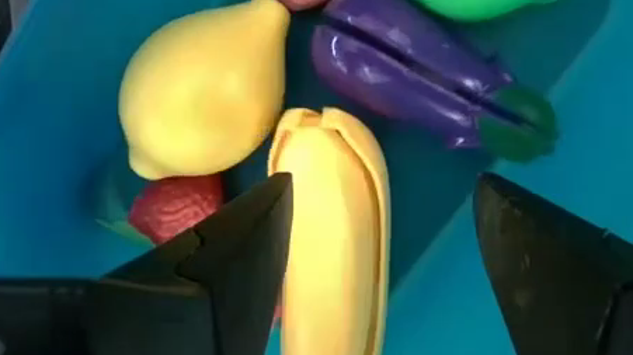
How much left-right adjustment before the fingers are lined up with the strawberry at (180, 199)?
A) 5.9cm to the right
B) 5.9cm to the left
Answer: B
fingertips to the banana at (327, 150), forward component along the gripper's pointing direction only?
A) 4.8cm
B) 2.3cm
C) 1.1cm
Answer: C
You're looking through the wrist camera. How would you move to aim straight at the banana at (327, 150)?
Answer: 1.5cm to the left and 0.6cm up.
